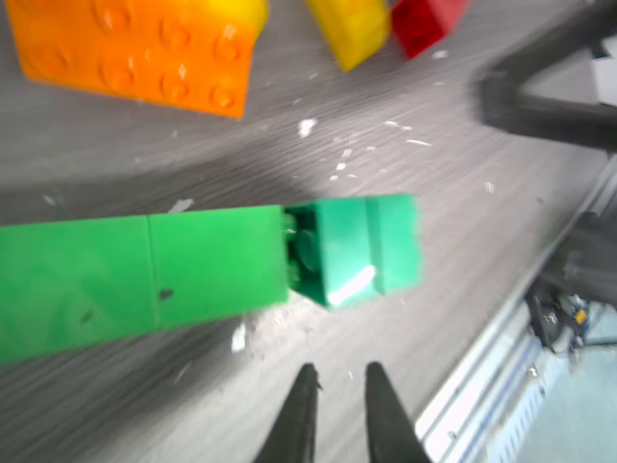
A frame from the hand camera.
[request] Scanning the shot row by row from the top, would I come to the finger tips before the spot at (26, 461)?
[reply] Yes.
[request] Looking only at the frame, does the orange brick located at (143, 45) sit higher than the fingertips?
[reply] Yes.
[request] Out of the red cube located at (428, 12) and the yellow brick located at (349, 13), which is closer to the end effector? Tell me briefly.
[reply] The yellow brick — that one's closer.
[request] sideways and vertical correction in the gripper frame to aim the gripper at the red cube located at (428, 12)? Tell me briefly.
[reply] You'd move 0.054 metres to the right and 0.121 metres up.
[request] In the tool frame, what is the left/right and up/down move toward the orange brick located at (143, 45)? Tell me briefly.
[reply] It's 0.062 metres to the left and 0.097 metres up.
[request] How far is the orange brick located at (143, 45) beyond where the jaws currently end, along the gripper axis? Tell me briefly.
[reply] Around 0.039 metres forward.
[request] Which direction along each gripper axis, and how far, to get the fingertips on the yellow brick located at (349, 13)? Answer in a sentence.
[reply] Move the gripper 0.006 metres to the right, 0.115 metres up and 0.107 metres forward.
